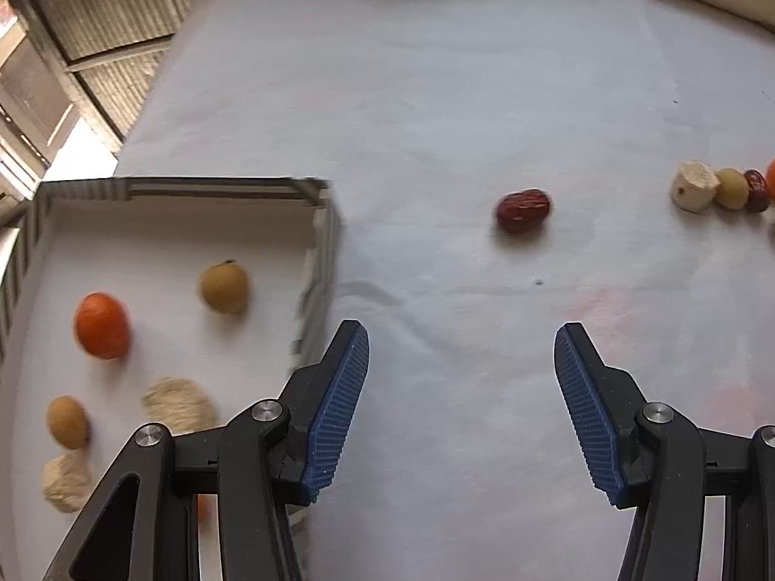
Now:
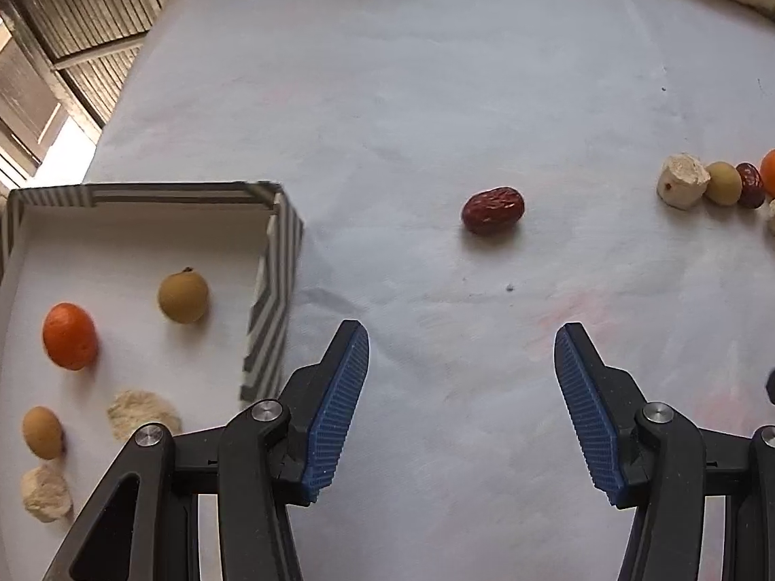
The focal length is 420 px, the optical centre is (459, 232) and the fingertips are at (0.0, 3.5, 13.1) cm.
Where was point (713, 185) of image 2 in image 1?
[722, 190]
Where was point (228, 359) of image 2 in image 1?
[269, 348]
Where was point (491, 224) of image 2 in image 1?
[522, 222]
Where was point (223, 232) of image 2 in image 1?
[266, 226]
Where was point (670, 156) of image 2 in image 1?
[682, 163]
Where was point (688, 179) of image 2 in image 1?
[699, 183]
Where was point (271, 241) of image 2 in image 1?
[320, 233]
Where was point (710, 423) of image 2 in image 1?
[711, 422]
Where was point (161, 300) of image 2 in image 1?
[202, 290]
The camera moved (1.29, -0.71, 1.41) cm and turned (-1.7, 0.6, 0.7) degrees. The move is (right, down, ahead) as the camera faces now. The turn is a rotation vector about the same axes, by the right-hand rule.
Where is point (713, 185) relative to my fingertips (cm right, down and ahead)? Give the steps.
Match in image 1: (722, 190)
Lens distortion: too large to triangulate
Depth by eye ≈ 19.6 cm
Right of the camera ≈ 13.7 cm
Down from the camera ≈ -2.5 cm
Offset = (right, down, depth) - fingertips = (13.7, -2.5, 19.6) - (0.0, 3.5, 13.1) = (13.7, -6.0, 6.5) cm
Between the fingers? no
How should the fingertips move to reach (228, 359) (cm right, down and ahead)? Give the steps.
Match in image 1: (269, 348)
Lens distortion: too large to triangulate
Depth by eye ≈ 15.8 cm
Right of the camera ≈ -10.1 cm
Down from the camera ≈ 5.6 cm
Offset = (right, down, depth) - fingertips = (-10.1, 5.6, 15.8) - (0.0, 3.5, 13.1) = (-10.1, 2.1, 2.7) cm
Between the fingers? no
